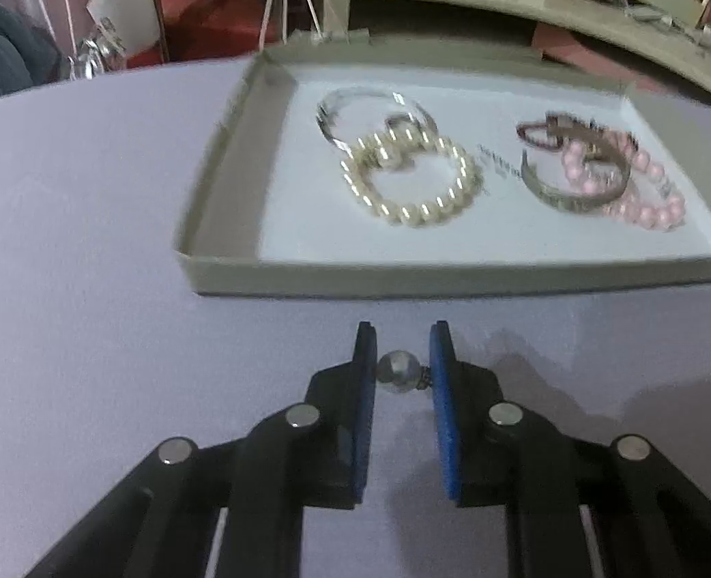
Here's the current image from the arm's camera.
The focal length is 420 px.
Query: How far does the camera sit from the surface at (441, 89)?
Result: Seen from the camera, the surface at (441, 89) lies at a depth of 10.6 inches.
Query: What's the depth of the surface at (282, 168) in this frame?
Result: From where the picture was taken, the surface at (282, 168) is about 8.5 inches away.
Query: For this image, is the surface at (191, 26) less than 10 inches away from the camera?
Result: no
Query: How far apart, point to point, are the surface at (266, 91) and the surface at (542, 519)?
Result: distance from the surface at (266, 91) to the surface at (542, 519) is roughly 10.8 inches
Query: From the camera, how far is the surface at (688, 108)?
Result: Relative to the camera, the surface at (688, 108) sits at a depth of 11.9 inches.
Query: The surface at (218, 377): more than 3.1 inches from the lens or not?
Result: yes
Query: I want the depth gap: how far behind the surface at (542, 519) is the surface at (266, 91)?
Result: Behind the surface at (542, 519), at a greater camera distance, sits the surface at (266, 91), by 7.8 inches.
